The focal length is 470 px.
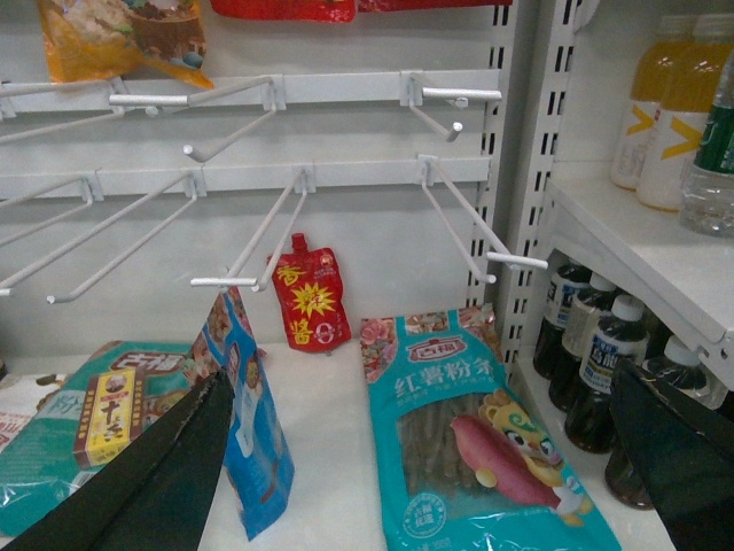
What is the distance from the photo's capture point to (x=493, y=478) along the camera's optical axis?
432mm

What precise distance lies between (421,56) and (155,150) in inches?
12.73

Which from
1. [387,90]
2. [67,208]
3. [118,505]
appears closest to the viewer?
[118,505]

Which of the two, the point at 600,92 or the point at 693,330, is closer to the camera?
the point at 693,330

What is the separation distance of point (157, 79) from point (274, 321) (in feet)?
1.13

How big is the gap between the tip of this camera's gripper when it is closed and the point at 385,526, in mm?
375

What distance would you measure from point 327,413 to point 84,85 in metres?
0.45

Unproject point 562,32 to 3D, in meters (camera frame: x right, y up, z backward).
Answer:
(0.209, 0.287, -0.514)

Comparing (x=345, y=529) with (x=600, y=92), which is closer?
(x=345, y=529)

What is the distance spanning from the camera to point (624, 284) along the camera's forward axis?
1.390 feet

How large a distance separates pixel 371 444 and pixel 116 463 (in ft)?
1.56

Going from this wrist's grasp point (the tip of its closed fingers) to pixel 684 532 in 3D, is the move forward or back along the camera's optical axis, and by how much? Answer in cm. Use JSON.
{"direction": "back", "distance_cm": 1.8}

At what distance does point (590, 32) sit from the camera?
51.4cm

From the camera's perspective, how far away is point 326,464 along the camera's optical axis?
1.639 feet

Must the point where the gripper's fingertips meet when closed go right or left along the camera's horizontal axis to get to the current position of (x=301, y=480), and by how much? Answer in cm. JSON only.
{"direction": "left", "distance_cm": 8.8}

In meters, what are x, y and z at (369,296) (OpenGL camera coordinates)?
(-0.010, -0.014, -0.672)

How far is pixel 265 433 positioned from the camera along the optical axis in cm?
43.8

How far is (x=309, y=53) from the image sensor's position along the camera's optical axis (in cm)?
49.6

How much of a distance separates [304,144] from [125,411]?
351 millimetres

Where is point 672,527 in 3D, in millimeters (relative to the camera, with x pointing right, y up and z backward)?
(55, -45, -84)

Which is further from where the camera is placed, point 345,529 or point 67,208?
point 67,208

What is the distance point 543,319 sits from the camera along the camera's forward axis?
682 mm

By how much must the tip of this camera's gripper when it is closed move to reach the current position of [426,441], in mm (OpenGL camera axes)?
(43, -141, -387)

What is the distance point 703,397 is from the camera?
0.43m

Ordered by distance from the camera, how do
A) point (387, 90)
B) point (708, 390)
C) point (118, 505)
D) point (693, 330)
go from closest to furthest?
point (118, 505), point (693, 330), point (708, 390), point (387, 90)

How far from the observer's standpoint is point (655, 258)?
39.5cm

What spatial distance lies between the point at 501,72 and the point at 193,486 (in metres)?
0.57
